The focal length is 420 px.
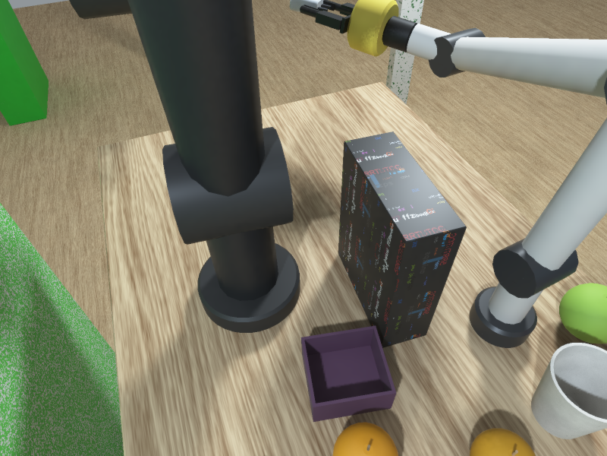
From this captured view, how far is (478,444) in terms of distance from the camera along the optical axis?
414 millimetres

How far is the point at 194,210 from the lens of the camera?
15.74 inches

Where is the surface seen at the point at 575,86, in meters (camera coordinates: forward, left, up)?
(0.358, -0.232, 0.120)

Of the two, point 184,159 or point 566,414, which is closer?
point 184,159

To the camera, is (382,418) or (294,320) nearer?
(382,418)

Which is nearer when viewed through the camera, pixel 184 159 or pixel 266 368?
pixel 184 159

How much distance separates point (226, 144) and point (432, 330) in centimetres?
36.5

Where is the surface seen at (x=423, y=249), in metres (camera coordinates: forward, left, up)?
(0.397, -0.114, -0.020)

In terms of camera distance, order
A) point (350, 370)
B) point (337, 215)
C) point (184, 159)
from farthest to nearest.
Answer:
point (337, 215), point (350, 370), point (184, 159)

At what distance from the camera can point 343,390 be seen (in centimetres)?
49.3

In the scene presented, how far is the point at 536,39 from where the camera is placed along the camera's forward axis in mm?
422

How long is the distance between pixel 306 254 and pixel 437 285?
231 mm

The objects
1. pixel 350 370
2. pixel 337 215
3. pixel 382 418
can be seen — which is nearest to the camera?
pixel 382 418

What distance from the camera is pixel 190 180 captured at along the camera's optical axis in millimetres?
395

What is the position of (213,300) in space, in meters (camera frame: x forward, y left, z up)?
(0.544, 0.116, -0.094)

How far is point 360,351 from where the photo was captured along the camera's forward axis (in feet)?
1.723

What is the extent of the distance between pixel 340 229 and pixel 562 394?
1.033 ft

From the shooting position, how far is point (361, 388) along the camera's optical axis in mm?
494

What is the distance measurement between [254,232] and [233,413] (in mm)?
210

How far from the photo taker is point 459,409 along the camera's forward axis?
478 mm

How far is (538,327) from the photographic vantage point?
544 millimetres

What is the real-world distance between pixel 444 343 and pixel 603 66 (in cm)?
34.7

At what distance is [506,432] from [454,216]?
220mm
